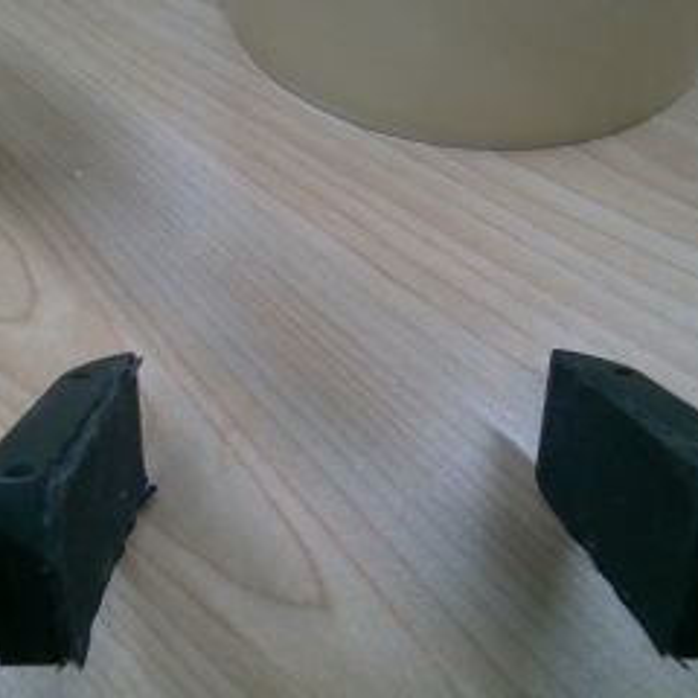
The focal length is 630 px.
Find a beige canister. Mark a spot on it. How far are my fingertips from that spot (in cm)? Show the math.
Where the fingertips would meet: pixel (336, 397), depth ≈ 11.2 cm
Beige canister: pixel (478, 74), depth ≈ 12.9 cm
Ahead = object depth - fingertip depth = 12.9 - 11.2 = 1.7 cm
Right of the fingertips ≈ 3.1 cm
Down from the fingertips ≈ -6.5 cm
Distance = √(ahead² + right² + down²) = √(1.7² + 3.1² + (-6.5)²) = 7.4 cm
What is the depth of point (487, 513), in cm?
10.3
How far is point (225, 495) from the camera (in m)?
0.10
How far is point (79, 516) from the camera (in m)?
0.07
